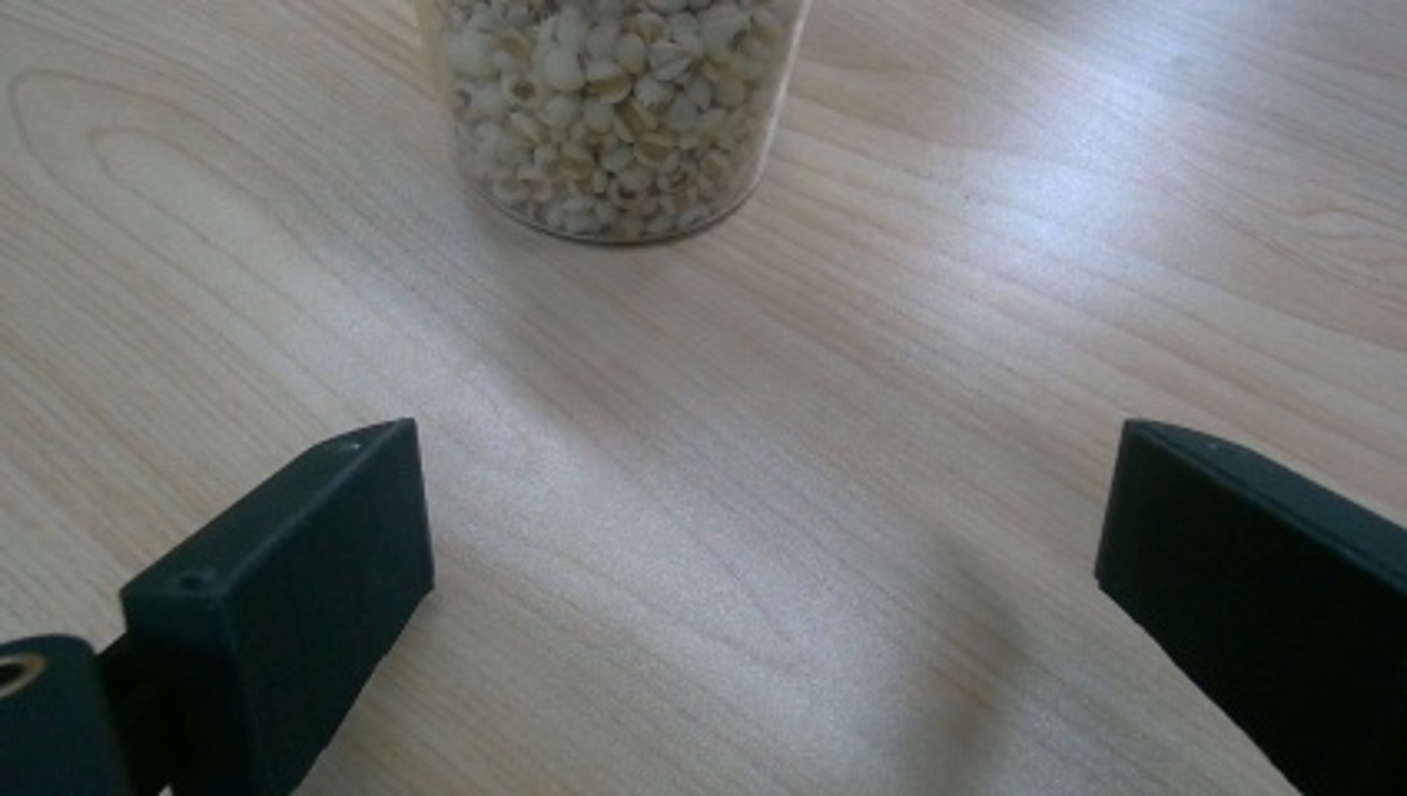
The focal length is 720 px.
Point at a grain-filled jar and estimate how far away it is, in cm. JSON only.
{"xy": [612, 94], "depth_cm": 10.9}
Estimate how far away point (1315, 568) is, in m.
0.06
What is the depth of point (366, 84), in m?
0.15
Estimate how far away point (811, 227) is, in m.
0.15
